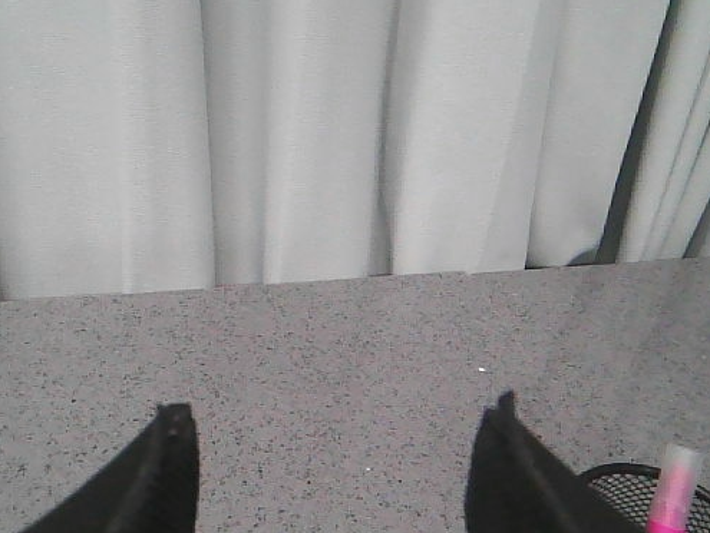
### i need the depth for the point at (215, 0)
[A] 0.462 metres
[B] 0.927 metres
[A]

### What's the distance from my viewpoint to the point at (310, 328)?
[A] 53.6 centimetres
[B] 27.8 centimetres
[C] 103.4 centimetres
[A]

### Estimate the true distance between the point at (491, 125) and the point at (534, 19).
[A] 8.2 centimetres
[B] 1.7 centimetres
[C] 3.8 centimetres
[A]

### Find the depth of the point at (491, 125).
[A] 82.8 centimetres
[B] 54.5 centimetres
[B]

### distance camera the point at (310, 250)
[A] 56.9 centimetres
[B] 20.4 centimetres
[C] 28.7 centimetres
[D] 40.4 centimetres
[A]

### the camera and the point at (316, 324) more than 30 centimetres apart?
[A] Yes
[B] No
[A]

